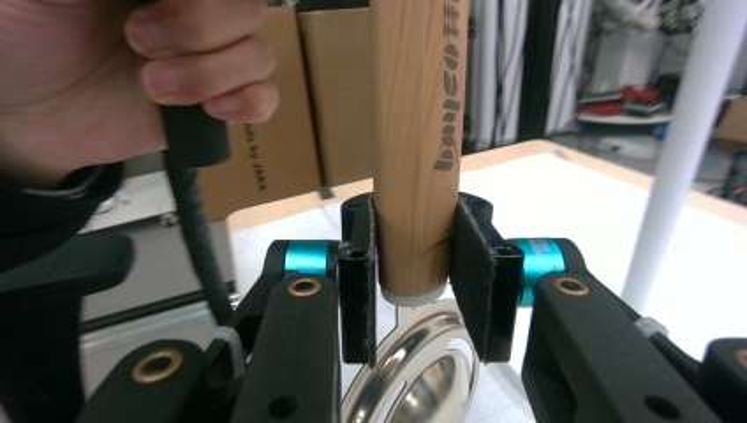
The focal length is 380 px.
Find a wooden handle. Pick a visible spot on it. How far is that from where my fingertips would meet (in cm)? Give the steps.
Where the fingertips would meet: at (403, 240), depth ≈ 11.2 cm
Wooden handle: at (418, 25), depth ≈ 8.5 cm
Forward = object depth − fingertip depth = 8.5 − 11.2 = -2.7 cm
Right of the fingertips ≈ 0.1 cm
Down from the fingertips ≈ -5.0 cm
Distance = √(forward² + right² + down²) = √((-2.7)² + 0.1² + (-5.0)²) = 5.7 cm
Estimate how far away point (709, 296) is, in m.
0.299
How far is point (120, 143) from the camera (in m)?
0.178
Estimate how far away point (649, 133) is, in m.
2.785
